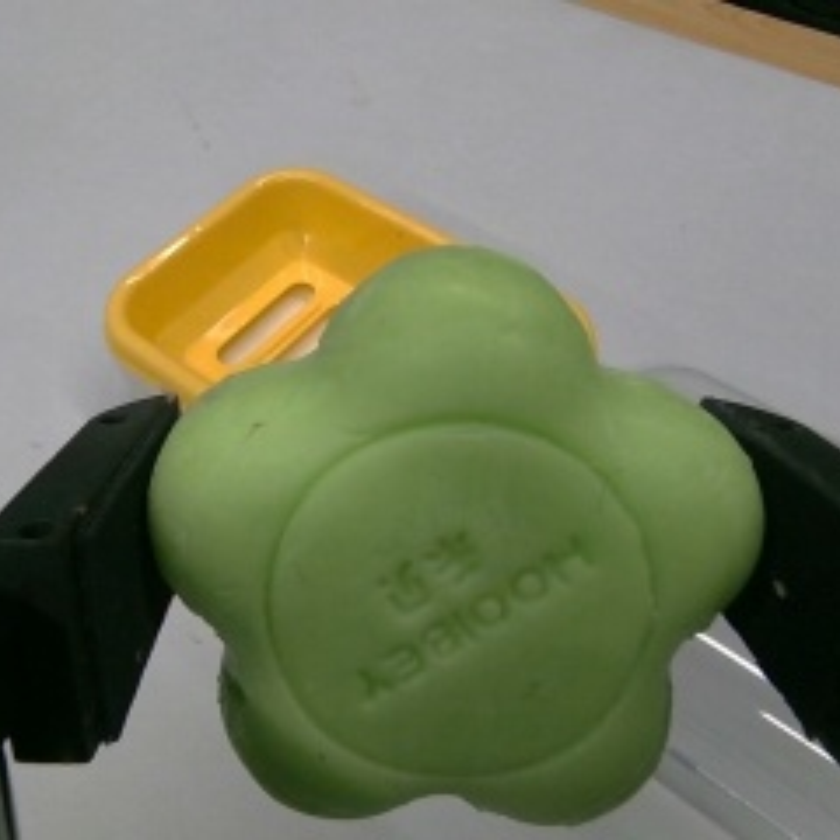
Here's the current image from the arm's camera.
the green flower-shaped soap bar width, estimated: 6cm
